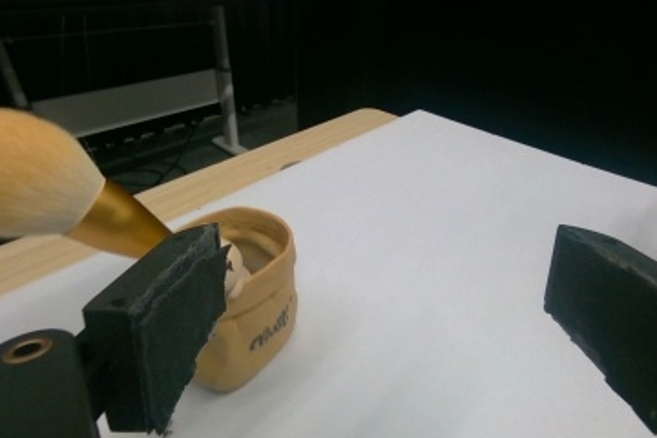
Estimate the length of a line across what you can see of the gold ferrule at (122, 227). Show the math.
True size ≈ 2.5 cm
Edge pixels: (106, 250), (139, 205)
Size in pixels = sqrt((139 - 106)^2 + (250 - 205)^2) = 56 px
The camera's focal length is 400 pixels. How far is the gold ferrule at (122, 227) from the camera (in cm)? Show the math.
Depth = focal length * true size / size in pixels = 400 * 2.5 / 56 = 17.9 cm
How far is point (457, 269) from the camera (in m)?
0.33
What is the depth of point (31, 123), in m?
0.15
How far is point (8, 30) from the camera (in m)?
1.25
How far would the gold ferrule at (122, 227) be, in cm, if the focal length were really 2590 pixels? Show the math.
Depth = focal length * true size / size in pixels = 2590 * 2.5 / 56 = 115.6 cm
